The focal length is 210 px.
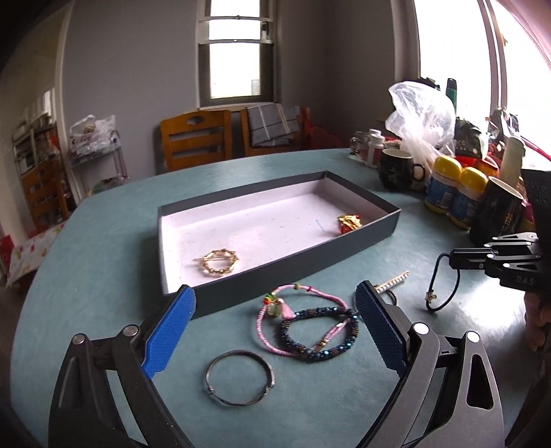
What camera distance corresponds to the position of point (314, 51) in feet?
3.56

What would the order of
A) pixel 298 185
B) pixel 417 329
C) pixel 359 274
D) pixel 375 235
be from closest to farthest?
pixel 417 329, pixel 359 274, pixel 375 235, pixel 298 185

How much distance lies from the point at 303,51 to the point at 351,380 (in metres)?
1.62

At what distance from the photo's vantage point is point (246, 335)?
0.529 ft

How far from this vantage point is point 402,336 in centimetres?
6.1

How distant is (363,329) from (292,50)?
60.80 inches

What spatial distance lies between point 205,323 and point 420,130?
0.55 m

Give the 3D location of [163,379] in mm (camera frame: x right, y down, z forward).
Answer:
(-88, 120, 117)

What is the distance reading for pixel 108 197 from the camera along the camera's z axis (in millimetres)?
413

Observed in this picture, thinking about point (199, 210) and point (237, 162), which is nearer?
point (199, 210)

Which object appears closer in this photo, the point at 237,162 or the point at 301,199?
the point at 301,199

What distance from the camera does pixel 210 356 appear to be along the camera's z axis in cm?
14.2

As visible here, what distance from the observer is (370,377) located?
0.12 meters

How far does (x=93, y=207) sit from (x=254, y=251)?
0.44m

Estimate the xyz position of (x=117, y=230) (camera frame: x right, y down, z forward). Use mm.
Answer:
(-275, 4, 293)

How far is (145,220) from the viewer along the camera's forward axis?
1.044 ft

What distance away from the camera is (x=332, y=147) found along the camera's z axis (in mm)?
1183
